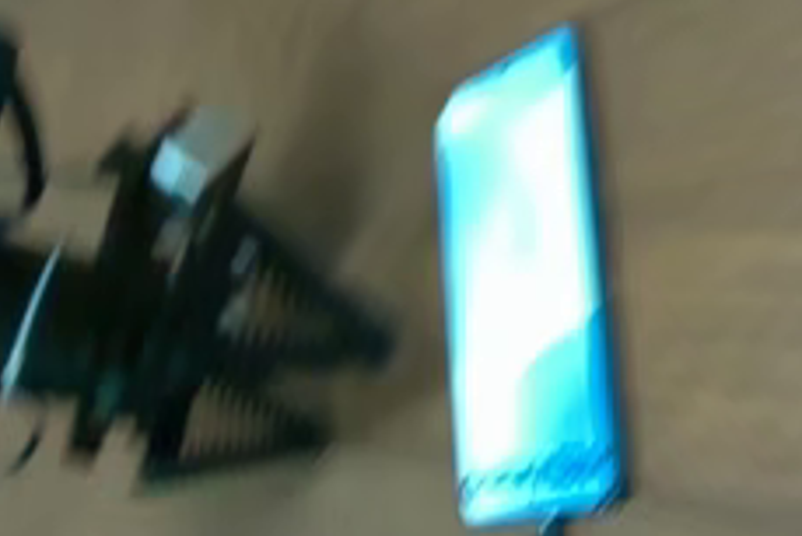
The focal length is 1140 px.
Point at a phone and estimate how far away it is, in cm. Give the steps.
Pixel: (520, 246)
Opposite edges: (508, 58), (544, 519)
Size in the image = sqrt((544 - 508)^2 + (519 - 58)^2) = 462 px
Physical size ≈ 16.0 cm
Distance from the camera = focal length * physical size / size in the image = 1140 * 16.0 / 462 = 39.5 cm
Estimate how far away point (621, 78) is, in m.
0.37
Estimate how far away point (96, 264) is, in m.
0.39
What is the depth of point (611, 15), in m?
0.38
